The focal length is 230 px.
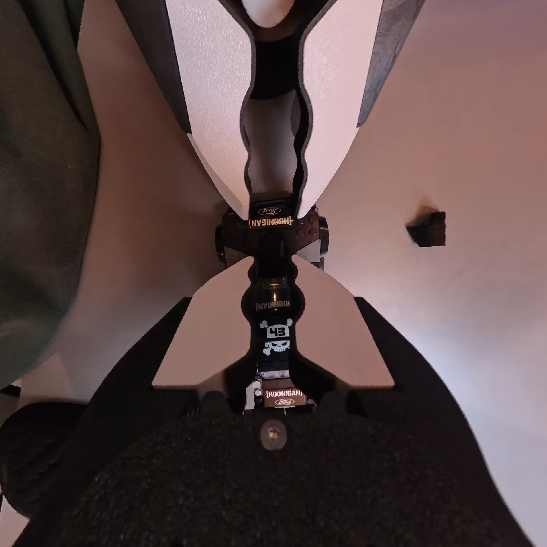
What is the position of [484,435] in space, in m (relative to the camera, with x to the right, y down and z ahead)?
(0.198, 0.152, 0.215)

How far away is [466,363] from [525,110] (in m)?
0.196

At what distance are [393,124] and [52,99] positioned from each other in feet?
0.720

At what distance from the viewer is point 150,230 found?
18.4 centimetres

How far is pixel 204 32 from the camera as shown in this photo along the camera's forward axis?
76mm

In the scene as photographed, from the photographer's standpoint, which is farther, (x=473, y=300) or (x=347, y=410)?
(x=473, y=300)

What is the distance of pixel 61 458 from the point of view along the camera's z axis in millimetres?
205

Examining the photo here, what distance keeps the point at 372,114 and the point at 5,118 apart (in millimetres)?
218

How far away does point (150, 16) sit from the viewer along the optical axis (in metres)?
0.072

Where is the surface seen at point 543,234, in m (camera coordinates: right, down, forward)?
(0.208, -0.030, 0.177)

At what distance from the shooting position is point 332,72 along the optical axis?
0.087m

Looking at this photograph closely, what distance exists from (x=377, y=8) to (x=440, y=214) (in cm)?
13.0

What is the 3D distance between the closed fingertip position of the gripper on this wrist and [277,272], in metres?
0.009

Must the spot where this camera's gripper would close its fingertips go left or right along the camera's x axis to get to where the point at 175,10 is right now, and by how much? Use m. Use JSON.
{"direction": "left", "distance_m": 0.031}

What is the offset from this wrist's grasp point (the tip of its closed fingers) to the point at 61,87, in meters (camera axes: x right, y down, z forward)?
(-0.139, -0.114, 0.007)

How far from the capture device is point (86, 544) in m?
0.036

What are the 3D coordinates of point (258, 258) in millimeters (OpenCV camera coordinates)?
(-10, -10, 149)

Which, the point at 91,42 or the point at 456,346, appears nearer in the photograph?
the point at 91,42

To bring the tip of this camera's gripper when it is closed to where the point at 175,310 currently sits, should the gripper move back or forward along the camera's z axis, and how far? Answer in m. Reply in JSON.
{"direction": "back", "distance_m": 0.056}

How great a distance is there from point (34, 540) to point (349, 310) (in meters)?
0.092

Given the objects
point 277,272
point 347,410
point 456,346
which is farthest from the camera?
point 456,346

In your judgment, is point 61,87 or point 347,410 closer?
point 347,410

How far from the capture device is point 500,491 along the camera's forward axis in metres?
0.227

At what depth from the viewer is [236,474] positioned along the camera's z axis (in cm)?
4.4

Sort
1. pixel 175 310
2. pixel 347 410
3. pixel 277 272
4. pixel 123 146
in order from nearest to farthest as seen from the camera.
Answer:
1. pixel 347 410
2. pixel 175 310
3. pixel 277 272
4. pixel 123 146

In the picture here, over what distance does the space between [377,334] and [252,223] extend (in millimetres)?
102

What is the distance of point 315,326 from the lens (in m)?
0.081
